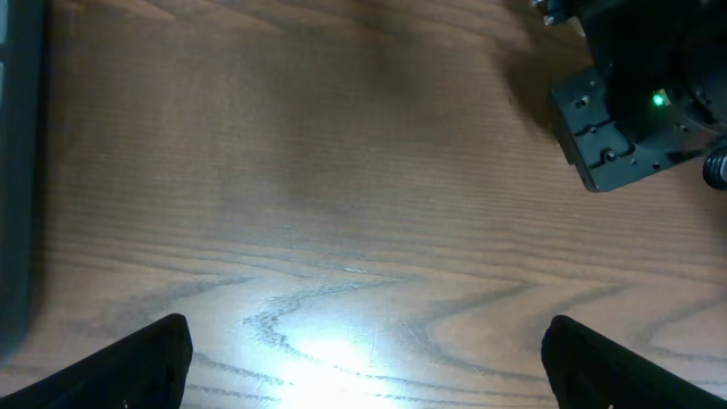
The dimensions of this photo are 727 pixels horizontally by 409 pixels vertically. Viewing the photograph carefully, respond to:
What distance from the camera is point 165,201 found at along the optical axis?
0.260 m

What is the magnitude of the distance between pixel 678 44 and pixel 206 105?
0.266m

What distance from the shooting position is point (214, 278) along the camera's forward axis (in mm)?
265

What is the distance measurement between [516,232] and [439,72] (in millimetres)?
140

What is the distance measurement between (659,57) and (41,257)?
371 mm

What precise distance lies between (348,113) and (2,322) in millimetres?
265

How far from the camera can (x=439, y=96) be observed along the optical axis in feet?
0.939

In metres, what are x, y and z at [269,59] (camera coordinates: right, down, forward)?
(-0.071, -0.107, 0.270)

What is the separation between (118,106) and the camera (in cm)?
25.7

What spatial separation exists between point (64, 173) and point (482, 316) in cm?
32.2

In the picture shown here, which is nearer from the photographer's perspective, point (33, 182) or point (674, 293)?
point (33, 182)

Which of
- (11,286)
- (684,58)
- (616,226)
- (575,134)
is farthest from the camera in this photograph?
(616,226)

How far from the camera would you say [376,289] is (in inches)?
11.01

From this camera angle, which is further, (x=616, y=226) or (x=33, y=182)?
(x=616, y=226)

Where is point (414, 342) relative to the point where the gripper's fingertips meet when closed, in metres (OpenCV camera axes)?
(0.038, 0.072, 0.188)

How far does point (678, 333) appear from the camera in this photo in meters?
0.312

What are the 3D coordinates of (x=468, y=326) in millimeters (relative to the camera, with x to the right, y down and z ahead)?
(80, 95, 289)

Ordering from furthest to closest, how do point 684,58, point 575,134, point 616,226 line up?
1. point 616,226
2. point 575,134
3. point 684,58

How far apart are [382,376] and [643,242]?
244 millimetres

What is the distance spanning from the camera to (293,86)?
27.2 centimetres

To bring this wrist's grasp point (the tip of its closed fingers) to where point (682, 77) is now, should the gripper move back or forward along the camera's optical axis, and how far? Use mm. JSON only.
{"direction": "forward", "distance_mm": 45}

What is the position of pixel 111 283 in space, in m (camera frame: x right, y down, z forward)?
(-0.178, 0.055, 0.256)

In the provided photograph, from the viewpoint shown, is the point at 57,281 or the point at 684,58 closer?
the point at 684,58

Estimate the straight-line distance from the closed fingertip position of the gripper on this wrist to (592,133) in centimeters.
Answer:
17.4

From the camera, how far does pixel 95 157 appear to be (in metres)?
0.255

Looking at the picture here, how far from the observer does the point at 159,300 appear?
260 millimetres

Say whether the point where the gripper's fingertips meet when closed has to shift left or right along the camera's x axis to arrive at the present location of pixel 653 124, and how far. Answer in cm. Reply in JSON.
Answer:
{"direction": "right", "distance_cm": 13.4}
